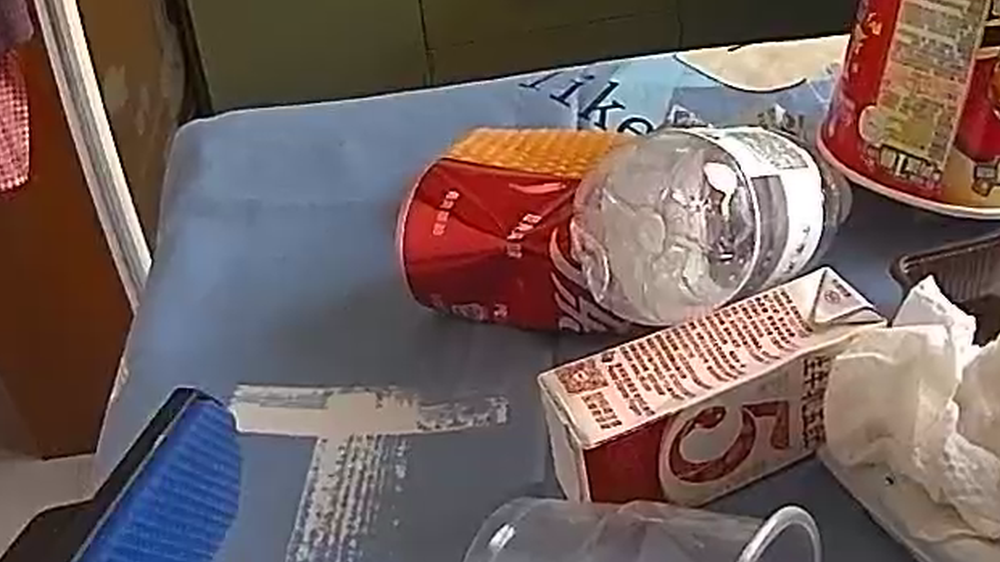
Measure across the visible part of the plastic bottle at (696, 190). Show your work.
True span ≈ 6.2 cm
Endpoints: (672, 128), (739, 297)
Span in the image = sqrt((739 - 672)^2 + (297 - 128)^2) = 182 px
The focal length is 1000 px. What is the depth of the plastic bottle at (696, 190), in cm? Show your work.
Depth = focal length * true span / span in the image = 1000 * 6.2 / 182 = 34.1 cm
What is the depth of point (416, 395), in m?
0.38
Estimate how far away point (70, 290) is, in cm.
110.6
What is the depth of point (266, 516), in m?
0.32
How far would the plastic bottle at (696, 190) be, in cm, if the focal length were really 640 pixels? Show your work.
Depth = focal length * true span / span in the image = 640 * 6.2 / 182 = 21.8 cm
